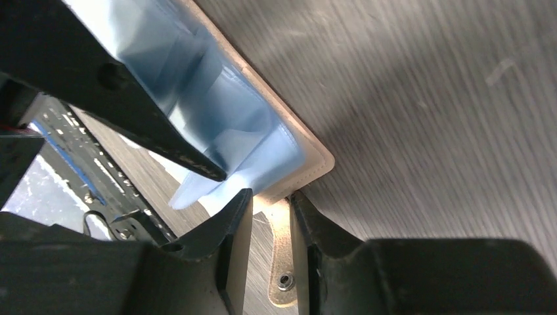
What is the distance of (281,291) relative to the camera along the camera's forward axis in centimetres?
14.4

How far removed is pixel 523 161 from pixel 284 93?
0.284 ft

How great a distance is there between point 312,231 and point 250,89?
6.6 centimetres

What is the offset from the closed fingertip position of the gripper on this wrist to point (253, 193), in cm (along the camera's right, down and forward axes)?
(-0.8, -0.1, 0.2)

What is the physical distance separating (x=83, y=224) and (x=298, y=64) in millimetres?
340

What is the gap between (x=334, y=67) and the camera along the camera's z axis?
0.341ft

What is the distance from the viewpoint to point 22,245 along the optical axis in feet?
0.110

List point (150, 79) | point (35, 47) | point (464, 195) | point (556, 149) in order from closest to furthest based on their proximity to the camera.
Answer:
point (35, 47) < point (556, 149) < point (464, 195) < point (150, 79)

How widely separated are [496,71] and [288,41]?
0.221ft

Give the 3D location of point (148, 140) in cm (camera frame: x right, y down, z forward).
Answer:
(-4.6, -0.7, 10.3)

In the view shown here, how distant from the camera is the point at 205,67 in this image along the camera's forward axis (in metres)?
0.126

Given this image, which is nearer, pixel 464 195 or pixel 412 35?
pixel 412 35

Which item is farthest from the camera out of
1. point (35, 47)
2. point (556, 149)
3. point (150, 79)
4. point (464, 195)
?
point (150, 79)

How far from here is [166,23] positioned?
11.8cm

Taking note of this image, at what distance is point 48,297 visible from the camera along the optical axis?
0.030 metres

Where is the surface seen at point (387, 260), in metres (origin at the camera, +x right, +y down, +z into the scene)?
(0.013, 0.011, 0.033)

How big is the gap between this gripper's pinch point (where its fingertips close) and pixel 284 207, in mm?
11

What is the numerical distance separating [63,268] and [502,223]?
0.133m

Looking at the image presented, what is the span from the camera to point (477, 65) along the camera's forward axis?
3.30 inches

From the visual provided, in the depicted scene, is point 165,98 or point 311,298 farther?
point 165,98

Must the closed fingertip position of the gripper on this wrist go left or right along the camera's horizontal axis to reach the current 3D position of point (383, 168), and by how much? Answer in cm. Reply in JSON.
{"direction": "right", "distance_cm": 4.8}

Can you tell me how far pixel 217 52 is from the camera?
0.121m

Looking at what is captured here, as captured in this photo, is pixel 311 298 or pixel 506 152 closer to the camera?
pixel 311 298

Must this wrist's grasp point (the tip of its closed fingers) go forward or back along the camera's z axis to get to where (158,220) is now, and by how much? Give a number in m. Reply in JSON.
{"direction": "forward", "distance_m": 0.099}

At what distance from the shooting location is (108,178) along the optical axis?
9.72 inches

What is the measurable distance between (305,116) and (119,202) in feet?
0.729

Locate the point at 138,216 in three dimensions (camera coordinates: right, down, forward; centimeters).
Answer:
(-12.2, 4.9, 25.2)
